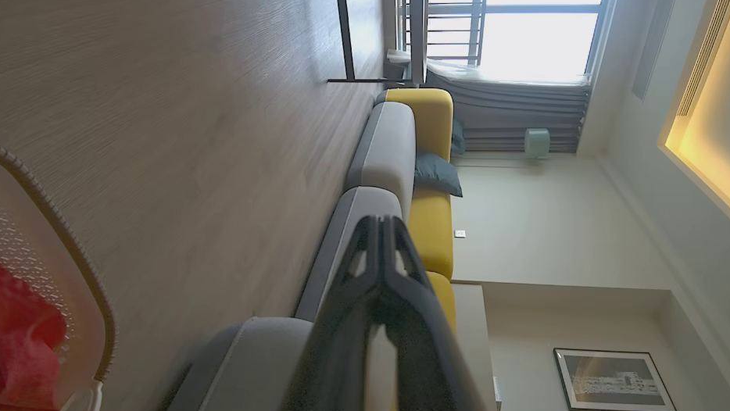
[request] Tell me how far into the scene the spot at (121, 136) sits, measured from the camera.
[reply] 629 millimetres
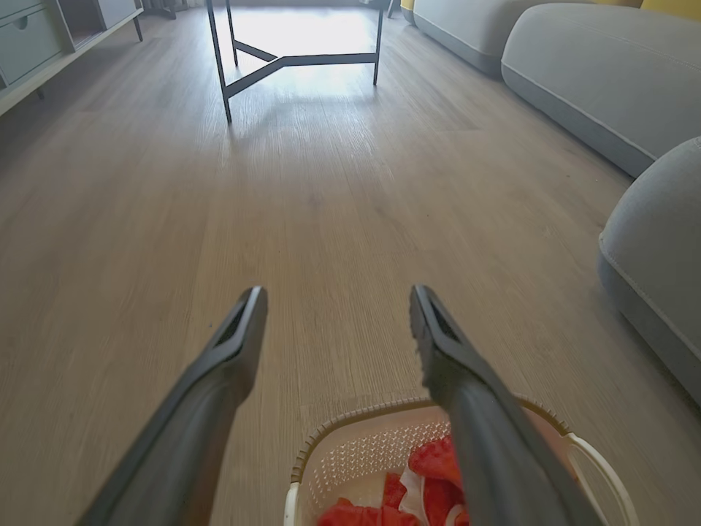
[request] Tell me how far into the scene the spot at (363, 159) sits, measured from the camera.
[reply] 1069 millimetres
